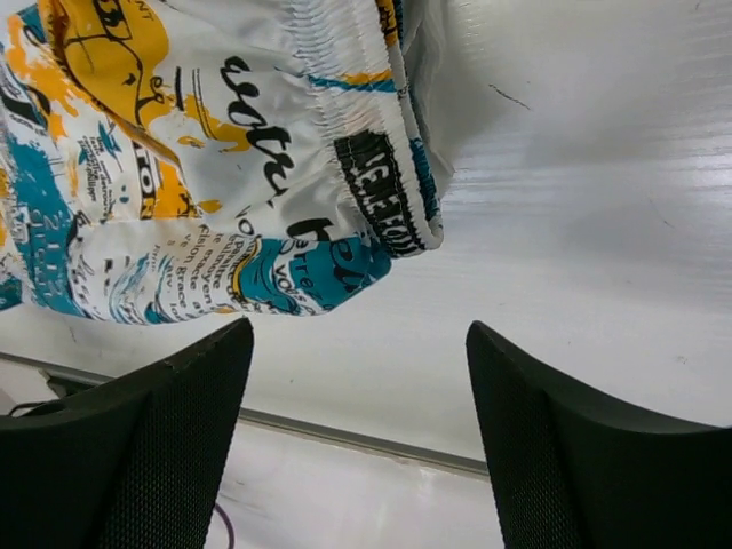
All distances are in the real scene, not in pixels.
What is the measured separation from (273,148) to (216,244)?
2.90 inches

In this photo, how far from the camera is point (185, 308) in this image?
20.1 cm

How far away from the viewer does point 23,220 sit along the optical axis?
12.49 inches

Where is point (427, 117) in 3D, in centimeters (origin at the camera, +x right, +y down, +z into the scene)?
(2.1, -6.2, 18.1)

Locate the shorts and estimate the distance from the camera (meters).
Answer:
[207,172], 0.151 meters

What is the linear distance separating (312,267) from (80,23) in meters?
0.108

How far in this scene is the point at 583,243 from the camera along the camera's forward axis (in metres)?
0.187

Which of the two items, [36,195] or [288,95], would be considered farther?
[36,195]

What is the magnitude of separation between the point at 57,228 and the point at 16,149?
5.4 centimetres

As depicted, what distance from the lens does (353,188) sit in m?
0.148

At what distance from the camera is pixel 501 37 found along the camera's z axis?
0.154 meters

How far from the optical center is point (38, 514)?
60 mm

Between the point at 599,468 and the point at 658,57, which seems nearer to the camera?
the point at 599,468

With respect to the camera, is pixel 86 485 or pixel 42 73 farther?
pixel 42 73

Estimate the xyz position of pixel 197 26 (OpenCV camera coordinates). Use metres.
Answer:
(-0.056, -0.076, 0.139)

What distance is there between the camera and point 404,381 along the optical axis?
291 mm

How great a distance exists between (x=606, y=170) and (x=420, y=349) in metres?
0.144

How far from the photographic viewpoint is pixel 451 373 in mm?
269
